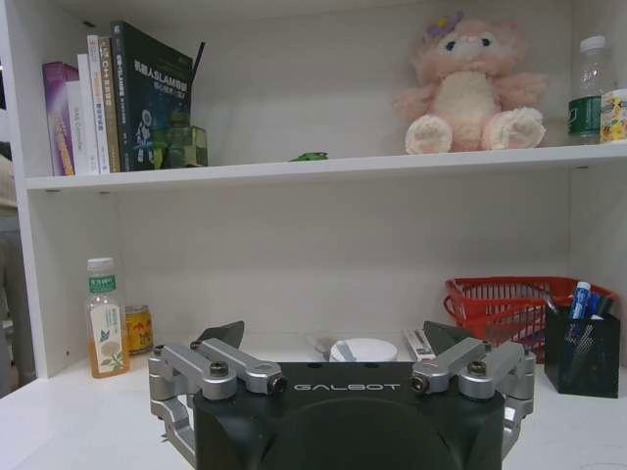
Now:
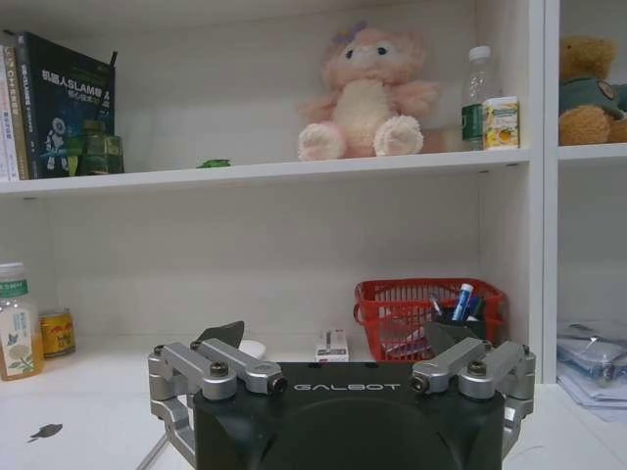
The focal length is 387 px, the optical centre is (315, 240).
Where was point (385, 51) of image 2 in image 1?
[489, 42]
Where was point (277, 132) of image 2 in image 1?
[361, 126]
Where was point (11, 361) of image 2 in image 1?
[102, 358]
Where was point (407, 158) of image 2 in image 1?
[532, 151]
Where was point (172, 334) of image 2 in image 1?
[246, 332]
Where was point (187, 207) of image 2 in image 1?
[264, 202]
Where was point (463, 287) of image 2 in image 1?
[580, 285]
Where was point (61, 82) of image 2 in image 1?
[148, 73]
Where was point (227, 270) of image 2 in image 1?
[305, 267]
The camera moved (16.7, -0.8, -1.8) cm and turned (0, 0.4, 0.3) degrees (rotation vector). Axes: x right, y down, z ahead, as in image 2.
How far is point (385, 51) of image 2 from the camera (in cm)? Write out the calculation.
In image 1: (489, 42)
Lens distortion: small
With the camera's turn undone = (489, 42) rotated by (0, -0.4, -0.3) degrees = (485, 42)
Shift in x = 485 − 385 = 100 px
Pixels from centre = 485 − 315 = 170 px
Depth = (focal length × move right − pixels from centre × move ahead) ÷ shift = (387 × 16.7 − 170 × (-1.8)) ÷ 100 = (6462.9 − (-306)) ÷ 100 = 6768.9 ÷ 100 = 67.7 cm
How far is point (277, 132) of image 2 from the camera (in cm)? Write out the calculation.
In image 1: (361, 126)
Lens distortion: small
With the camera's turn undone = (361, 126) rotated by (0, -0.4, -0.3) degrees = (358, 126)
Shift in x = 358 − 277 = 81 px
Pixels from centre = 358 − 315 = 43 px
Depth = (focal length × move right − pixels from centre × move ahead) ÷ shift = (387 × 16.7 − 43 × (-1.8)) ÷ 81 = (6462.9 − (-77.4)) ÷ 81 = 6540.3 ÷ 81 = 80.7 cm
